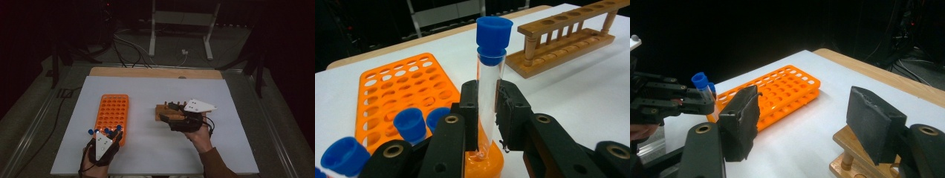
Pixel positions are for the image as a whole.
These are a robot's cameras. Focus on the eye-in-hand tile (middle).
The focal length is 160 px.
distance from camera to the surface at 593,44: 33 centimetres
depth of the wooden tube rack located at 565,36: 37 centimetres
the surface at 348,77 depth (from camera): 35 centimetres
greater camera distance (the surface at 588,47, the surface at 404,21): The surface at 404,21
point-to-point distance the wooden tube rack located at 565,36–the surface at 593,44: 6 centimetres
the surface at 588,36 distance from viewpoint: 36 centimetres
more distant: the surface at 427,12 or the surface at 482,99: The surface at 427,12
